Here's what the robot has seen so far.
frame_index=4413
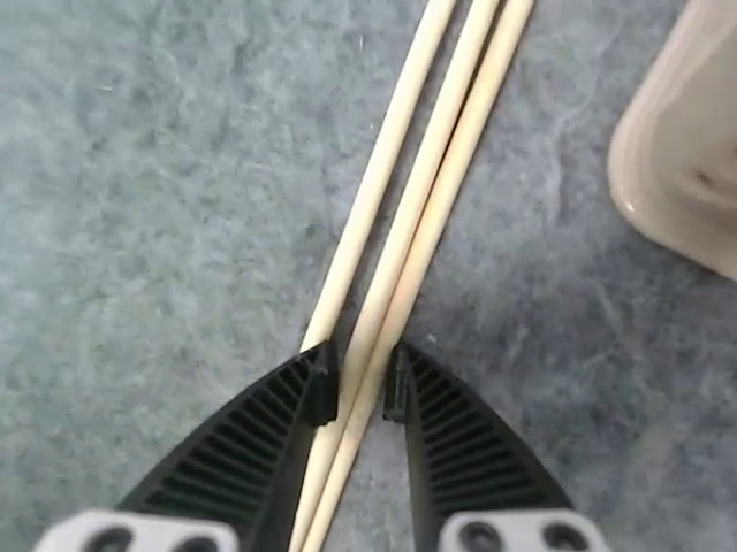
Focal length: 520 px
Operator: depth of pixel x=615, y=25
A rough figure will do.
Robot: Roughly 0.12 meters
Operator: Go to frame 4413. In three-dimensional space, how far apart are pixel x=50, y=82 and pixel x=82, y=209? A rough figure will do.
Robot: Roughly 0.04 meters
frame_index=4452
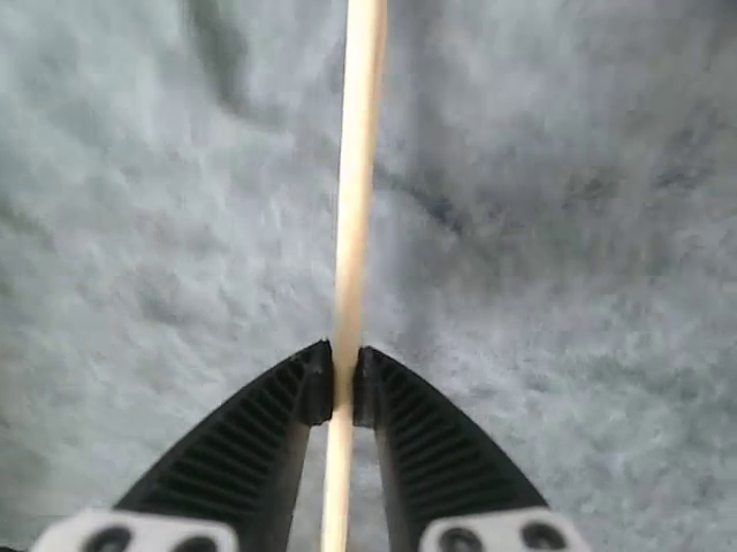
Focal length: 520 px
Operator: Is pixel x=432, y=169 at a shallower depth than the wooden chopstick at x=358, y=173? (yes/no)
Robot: No
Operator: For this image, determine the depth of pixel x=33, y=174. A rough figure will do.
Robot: Roughly 0.13 meters
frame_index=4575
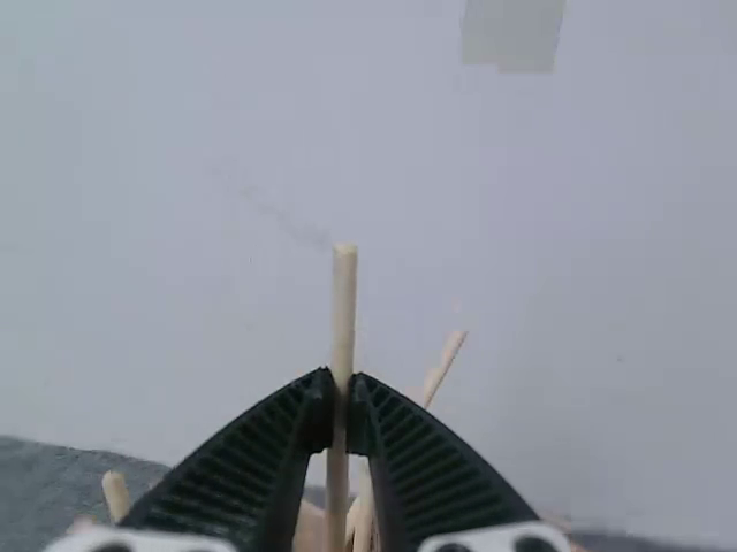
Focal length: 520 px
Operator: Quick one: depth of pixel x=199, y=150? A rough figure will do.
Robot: Roughly 0.35 meters
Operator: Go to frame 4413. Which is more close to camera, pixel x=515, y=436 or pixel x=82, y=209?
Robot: Pixel x=515, y=436
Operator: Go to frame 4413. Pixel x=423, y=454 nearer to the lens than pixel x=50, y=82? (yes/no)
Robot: Yes
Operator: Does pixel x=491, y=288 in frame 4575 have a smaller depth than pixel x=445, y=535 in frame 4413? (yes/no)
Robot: No
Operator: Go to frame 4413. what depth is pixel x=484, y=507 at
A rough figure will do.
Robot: Roughly 0.08 meters
